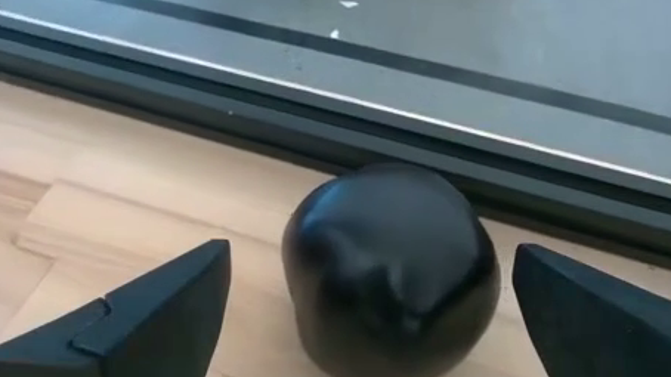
How should the TCP move, along its own three axes, to reach the black ball @ (387, 249) (centimetres)? Count left and up and forward as positive.
[-0.1, 0.1, 0.3]
